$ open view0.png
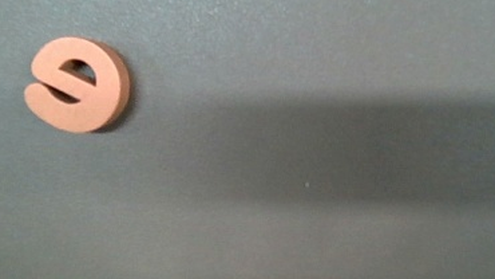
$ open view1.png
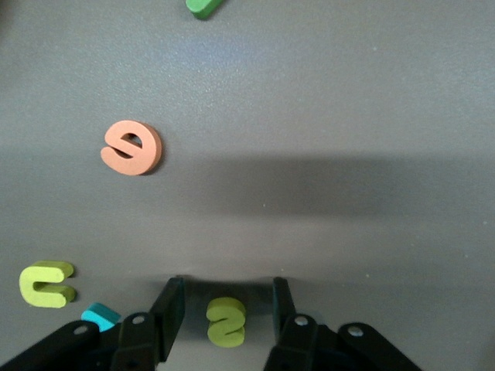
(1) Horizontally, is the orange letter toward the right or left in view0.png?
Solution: left
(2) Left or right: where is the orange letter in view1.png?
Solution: left
